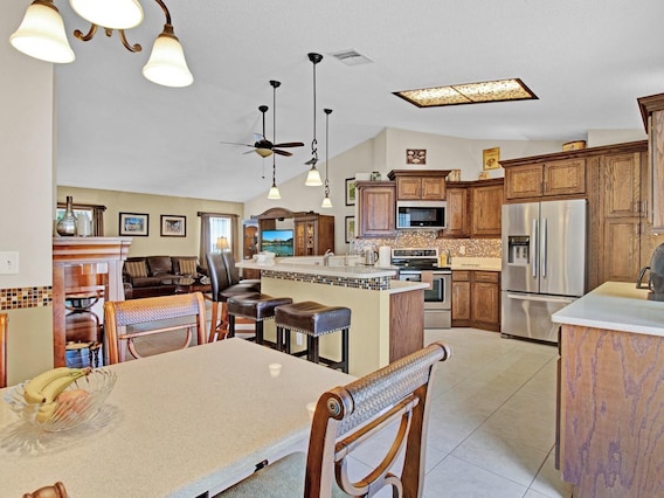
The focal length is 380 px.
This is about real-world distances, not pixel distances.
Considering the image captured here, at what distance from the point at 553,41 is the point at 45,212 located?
3603mm

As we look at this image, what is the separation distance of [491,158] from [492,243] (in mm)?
1355

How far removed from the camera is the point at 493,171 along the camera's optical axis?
611cm

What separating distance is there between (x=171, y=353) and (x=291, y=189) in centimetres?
759

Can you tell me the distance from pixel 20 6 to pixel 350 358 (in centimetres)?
320

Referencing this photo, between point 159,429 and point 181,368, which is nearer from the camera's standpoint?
point 159,429

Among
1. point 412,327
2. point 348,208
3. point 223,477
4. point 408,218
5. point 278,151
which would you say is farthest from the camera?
point 348,208

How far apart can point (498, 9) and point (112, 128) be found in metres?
5.46

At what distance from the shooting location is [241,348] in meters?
1.59

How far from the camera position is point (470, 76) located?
377 centimetres

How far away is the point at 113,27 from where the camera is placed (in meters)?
1.26

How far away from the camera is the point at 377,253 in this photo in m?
4.37

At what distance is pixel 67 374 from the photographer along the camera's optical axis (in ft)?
3.30

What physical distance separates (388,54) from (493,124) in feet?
8.31

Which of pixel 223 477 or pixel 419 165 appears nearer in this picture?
pixel 223 477

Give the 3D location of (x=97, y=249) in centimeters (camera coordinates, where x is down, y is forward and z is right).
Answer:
(0, 254, -160)

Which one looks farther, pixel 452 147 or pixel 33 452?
pixel 452 147

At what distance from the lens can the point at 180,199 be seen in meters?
9.75

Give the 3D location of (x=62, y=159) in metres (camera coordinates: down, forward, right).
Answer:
(-1.58, 6.58, -4.76)

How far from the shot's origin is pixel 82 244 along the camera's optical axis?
2417 mm

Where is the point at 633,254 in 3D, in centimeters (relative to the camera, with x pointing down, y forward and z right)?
(6, 426, 327)

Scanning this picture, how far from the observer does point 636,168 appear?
4.26m

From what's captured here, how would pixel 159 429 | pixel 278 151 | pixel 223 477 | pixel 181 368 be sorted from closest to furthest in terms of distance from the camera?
pixel 223 477
pixel 159 429
pixel 181 368
pixel 278 151
